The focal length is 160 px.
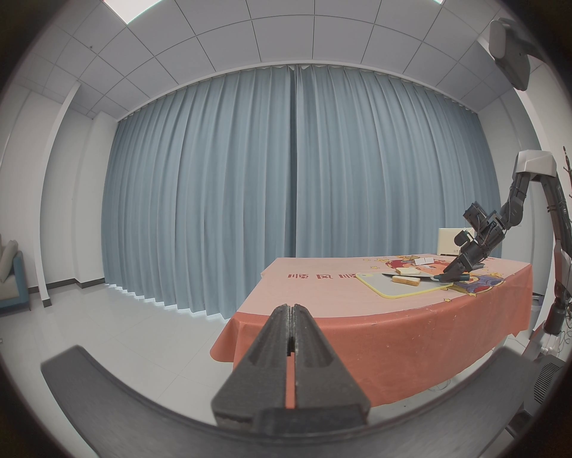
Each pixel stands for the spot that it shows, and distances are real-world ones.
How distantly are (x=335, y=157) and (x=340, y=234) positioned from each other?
2.255ft

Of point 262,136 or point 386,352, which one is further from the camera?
point 262,136

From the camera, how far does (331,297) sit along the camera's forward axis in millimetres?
323

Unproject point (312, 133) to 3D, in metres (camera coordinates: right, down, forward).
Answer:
(0.254, -0.864, 1.281)

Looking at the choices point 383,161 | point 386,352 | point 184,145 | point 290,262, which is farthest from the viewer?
point 184,145

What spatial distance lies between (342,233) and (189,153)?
171.4 cm

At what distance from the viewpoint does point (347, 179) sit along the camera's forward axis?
1260 millimetres

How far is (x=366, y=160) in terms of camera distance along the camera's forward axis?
4.061 feet

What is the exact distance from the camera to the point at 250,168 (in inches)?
51.59

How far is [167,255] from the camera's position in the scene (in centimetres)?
137.0

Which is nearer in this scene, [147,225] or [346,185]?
[346,185]

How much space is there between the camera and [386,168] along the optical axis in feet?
4.002

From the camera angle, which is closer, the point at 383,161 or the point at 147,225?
the point at 383,161

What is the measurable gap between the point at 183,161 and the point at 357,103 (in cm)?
191.4

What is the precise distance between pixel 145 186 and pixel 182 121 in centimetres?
88.1

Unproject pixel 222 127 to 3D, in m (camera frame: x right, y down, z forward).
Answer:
(-0.649, -1.027, 1.353)

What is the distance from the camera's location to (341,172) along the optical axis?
126.6 cm

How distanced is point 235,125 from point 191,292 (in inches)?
68.46

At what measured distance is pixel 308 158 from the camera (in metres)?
1.275

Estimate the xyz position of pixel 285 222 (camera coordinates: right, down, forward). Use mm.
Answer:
(-1, -32, 1246)

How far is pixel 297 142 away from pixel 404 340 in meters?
1.425

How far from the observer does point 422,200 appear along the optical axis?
1181 millimetres

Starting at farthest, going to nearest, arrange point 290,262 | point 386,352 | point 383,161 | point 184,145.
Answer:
point 184,145 → point 383,161 → point 290,262 → point 386,352
